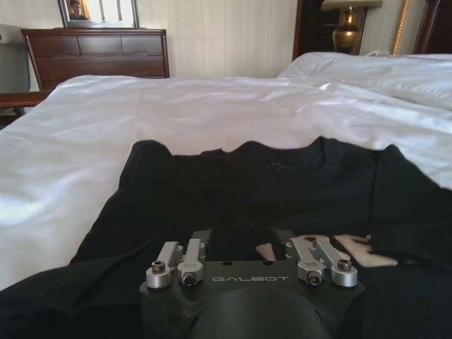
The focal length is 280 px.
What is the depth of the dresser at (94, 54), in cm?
238.7
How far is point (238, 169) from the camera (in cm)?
35.2
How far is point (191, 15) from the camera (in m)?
2.964
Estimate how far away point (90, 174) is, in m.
0.348
